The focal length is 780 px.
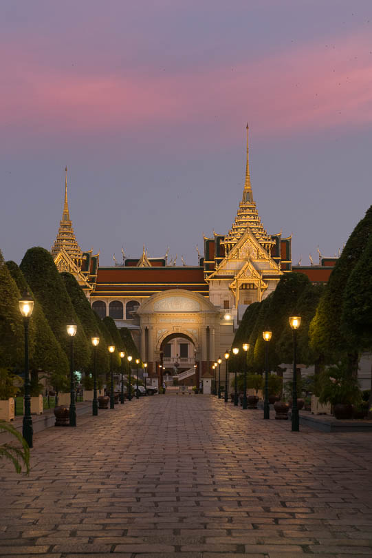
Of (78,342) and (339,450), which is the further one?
(78,342)

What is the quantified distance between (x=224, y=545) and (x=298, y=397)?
105ft

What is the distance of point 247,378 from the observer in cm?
5328

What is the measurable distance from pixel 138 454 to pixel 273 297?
2839 cm

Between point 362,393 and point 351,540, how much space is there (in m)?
22.6

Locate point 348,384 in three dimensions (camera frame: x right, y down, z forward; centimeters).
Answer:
(568, 369, 2728)

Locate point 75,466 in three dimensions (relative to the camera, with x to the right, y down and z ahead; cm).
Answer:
(-223, 379, 1579)

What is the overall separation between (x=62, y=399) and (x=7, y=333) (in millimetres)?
12743

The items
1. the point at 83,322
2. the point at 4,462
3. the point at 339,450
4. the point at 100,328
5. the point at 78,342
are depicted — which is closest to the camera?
the point at 4,462

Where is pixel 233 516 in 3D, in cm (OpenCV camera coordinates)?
(62, 310, 1020)

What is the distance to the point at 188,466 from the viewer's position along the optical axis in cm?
1570

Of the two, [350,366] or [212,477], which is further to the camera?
[350,366]

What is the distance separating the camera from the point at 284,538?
8.84 m

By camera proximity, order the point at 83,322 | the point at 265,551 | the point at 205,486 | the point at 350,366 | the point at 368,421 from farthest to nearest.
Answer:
the point at 83,322 > the point at 350,366 > the point at 368,421 > the point at 205,486 > the point at 265,551

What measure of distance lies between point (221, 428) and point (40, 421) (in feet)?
20.9

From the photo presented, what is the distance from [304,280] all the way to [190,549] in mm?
36764

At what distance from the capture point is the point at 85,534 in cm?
902

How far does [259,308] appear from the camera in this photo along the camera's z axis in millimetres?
58719

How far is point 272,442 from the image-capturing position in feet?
71.4

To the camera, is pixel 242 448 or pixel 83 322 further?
pixel 83 322

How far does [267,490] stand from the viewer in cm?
1242

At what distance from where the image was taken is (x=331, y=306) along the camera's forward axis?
29094 mm

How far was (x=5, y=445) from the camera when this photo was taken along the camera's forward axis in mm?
9039
